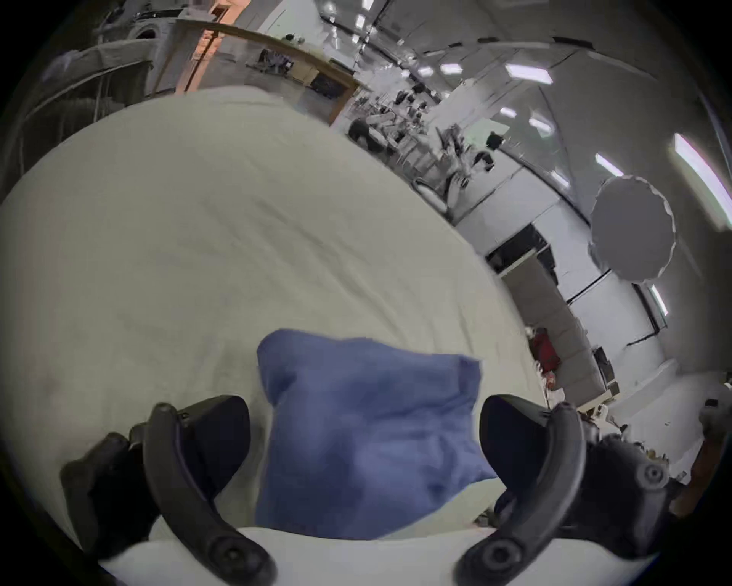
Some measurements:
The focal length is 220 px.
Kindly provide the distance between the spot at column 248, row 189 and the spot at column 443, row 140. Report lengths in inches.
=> roughly 109.0 inches
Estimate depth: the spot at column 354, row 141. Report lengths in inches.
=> roughly 114.1 inches
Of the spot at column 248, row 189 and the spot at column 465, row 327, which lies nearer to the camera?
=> the spot at column 248, row 189
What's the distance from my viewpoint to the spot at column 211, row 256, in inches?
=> roughly 6.5 inches
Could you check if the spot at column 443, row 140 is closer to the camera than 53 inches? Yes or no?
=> no
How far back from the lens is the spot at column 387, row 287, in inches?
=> roughly 13.3 inches
